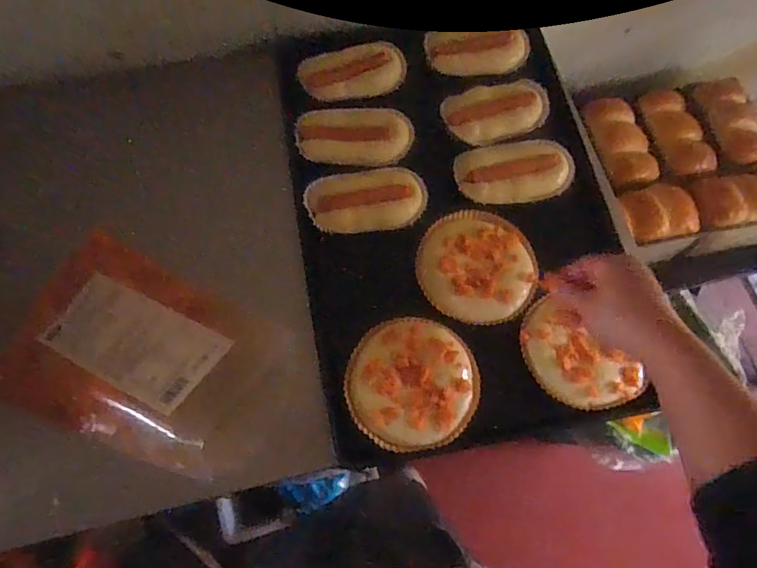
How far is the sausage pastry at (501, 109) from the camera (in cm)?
69.6
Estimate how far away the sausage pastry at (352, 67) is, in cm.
70.1
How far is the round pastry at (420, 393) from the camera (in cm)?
56.6
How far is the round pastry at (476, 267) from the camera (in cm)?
62.2
